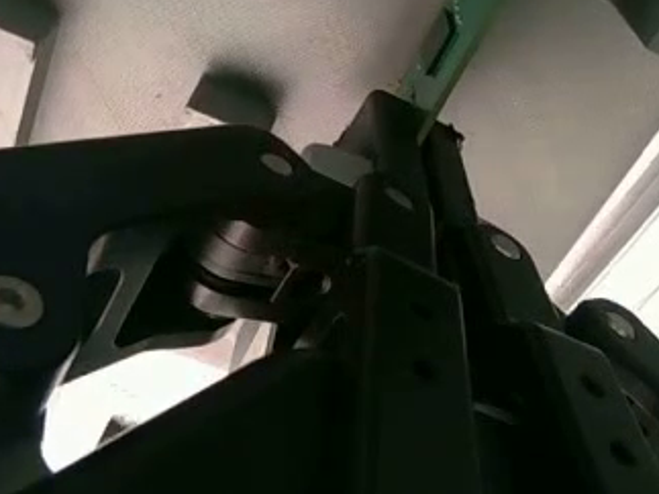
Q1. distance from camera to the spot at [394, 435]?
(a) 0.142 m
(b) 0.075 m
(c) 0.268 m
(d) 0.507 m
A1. b

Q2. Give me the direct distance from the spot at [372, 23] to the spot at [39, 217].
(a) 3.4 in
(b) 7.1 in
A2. a

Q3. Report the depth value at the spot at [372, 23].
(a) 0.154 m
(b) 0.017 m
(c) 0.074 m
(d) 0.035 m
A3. a

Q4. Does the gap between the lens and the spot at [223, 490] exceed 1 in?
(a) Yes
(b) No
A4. a

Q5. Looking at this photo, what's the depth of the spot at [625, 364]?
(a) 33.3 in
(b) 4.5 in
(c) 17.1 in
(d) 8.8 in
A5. b

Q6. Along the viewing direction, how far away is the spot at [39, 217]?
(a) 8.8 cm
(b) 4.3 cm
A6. a

